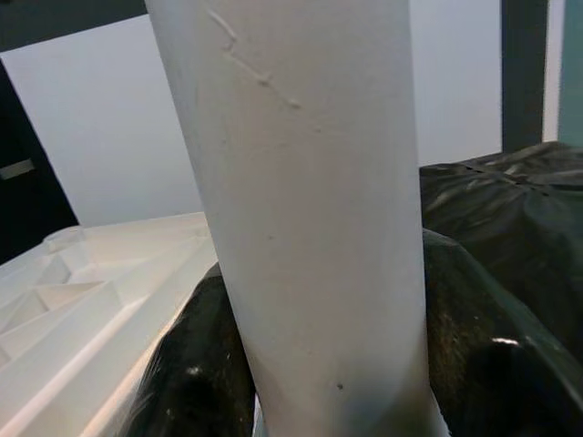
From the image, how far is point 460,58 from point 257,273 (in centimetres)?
60.7

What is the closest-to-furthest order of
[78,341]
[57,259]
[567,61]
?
[78,341] → [57,259] → [567,61]

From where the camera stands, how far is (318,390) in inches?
2.51

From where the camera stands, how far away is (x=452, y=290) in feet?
0.201

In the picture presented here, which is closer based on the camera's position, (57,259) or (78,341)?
(78,341)

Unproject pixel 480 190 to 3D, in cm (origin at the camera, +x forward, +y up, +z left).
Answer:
(36.6, 1.7, -19.3)

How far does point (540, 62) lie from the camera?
545 mm

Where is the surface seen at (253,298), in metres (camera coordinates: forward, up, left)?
(0.062, -0.015, 0.006)

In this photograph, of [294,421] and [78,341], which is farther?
[78,341]

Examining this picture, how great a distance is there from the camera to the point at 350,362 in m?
0.061

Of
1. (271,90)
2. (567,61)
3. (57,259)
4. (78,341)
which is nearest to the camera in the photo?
(271,90)

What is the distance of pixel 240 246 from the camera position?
0.060m

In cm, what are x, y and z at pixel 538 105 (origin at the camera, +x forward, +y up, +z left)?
(56.2, 15.8, -38.7)

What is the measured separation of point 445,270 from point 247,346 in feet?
0.125

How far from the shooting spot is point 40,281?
0.297 metres

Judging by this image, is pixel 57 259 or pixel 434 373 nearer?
pixel 434 373

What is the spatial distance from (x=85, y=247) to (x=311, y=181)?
35.9 centimetres

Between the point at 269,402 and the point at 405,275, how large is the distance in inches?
1.40

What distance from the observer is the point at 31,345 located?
8.34 inches

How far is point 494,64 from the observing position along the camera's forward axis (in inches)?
21.69

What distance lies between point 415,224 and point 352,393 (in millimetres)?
31

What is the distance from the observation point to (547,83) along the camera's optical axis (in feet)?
1.796

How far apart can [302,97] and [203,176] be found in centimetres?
2.1
